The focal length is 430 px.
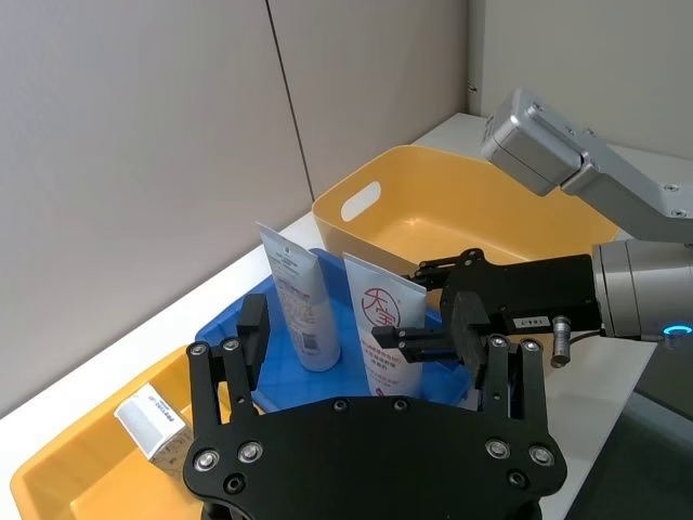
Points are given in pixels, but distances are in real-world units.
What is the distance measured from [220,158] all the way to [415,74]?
0.438m

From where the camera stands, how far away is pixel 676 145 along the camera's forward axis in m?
0.724

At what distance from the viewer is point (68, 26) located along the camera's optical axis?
35.4 cm

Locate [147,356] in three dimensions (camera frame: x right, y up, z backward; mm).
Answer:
(-235, -115, -504)

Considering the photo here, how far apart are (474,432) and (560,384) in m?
0.380

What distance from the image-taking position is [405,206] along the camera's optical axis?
652 mm

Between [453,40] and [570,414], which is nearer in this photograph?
[570,414]

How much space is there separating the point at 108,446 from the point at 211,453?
35.3 centimetres

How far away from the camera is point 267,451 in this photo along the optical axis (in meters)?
0.110

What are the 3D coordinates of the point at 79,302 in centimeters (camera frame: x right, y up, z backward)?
(-29.6, -4.7, -46.9)

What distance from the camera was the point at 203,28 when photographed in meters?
0.442

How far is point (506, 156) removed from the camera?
0.200 meters

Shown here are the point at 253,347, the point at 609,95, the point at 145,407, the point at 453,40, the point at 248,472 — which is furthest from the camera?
the point at 453,40

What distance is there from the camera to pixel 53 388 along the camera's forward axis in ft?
1.572

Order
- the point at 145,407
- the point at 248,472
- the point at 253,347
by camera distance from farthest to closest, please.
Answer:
the point at 145,407 → the point at 253,347 → the point at 248,472

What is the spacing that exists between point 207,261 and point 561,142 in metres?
0.495

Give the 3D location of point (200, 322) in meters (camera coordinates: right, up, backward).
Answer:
(-0.184, -0.079, -0.541)

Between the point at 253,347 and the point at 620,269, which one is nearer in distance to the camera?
the point at 253,347

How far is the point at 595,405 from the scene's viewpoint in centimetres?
41.3

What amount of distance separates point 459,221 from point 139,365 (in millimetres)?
461

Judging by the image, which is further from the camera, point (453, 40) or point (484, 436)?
point (453, 40)

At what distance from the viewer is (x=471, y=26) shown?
840mm

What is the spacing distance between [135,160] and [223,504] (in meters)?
0.431
